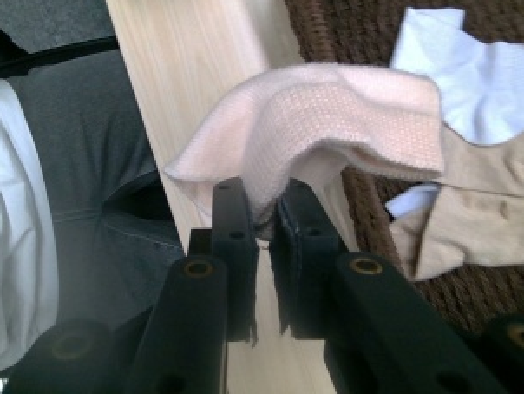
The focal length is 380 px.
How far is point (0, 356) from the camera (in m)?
0.437
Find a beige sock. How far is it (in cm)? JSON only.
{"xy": [483, 212], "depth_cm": 31.5}
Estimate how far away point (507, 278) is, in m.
0.333
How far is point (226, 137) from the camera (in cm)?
12.7
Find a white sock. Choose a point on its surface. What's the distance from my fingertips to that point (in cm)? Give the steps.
Where the fingertips would meet: at (254, 207), depth ≈ 11.2 cm
White sock: at (491, 73), depth ≈ 31.4 cm
Forward = object depth - fingertip depth = 31.4 - 11.2 = 20.2 cm
Right of the fingertips ≈ 21.5 cm
Down from the fingertips ≈ -10.0 cm
Straight-line distance = √(forward² + right² + down²) = √(20.2² + 21.5² + (-10.0)²) = 31.1 cm
